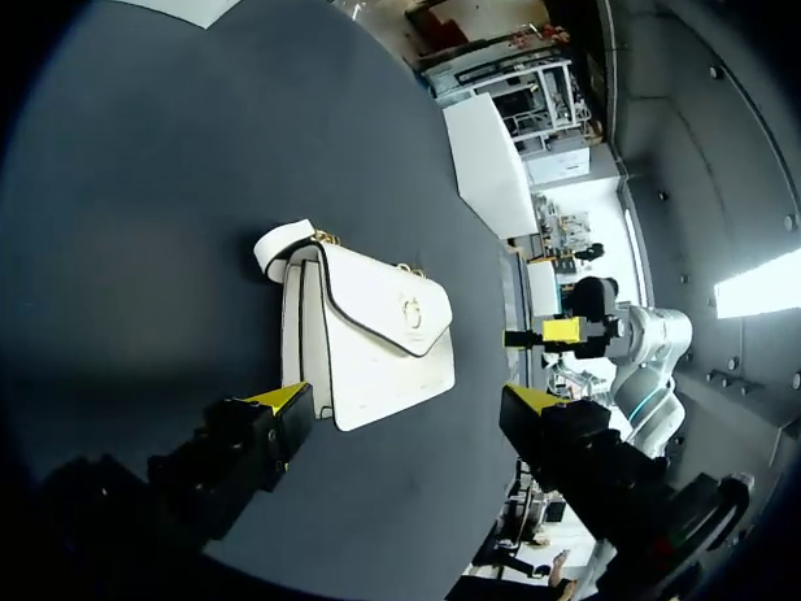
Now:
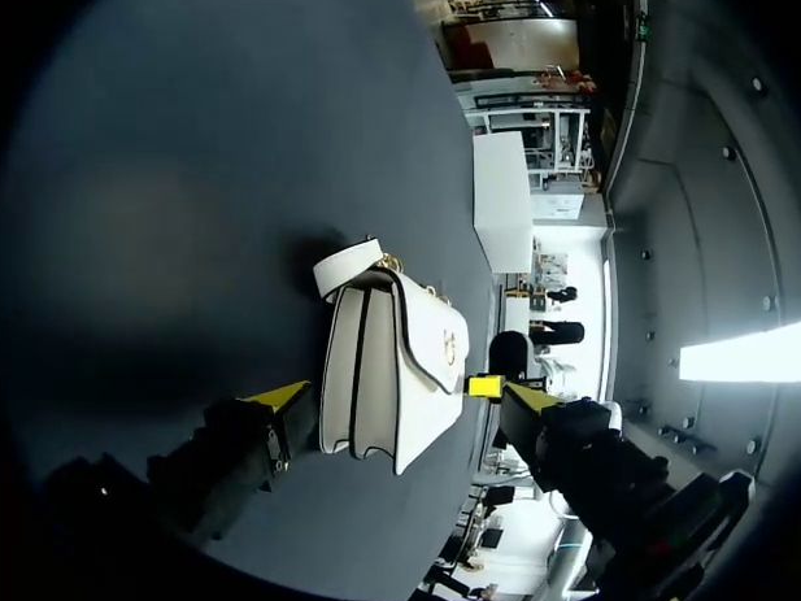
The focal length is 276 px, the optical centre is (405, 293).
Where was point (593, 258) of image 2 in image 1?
[614, 210]
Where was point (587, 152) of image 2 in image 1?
[580, 103]
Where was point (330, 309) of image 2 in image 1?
[280, 290]
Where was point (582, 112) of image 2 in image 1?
[563, 64]
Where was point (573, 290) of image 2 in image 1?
[599, 246]
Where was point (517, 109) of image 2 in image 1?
[500, 77]
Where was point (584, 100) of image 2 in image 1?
[563, 51]
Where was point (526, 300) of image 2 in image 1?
[548, 263]
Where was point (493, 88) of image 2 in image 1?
[472, 62]
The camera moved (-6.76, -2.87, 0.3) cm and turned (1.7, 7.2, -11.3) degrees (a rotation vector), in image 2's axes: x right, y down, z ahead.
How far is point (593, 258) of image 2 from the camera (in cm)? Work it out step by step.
Same point in image 1: (614, 210)
Lens distortion: too large to triangulate
Estimated depth: about 514.8 cm
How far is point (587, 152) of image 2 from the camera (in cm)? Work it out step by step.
Same point in image 1: (580, 103)
Lens distortion: too large to triangulate
Estimated depth: about 350.9 cm
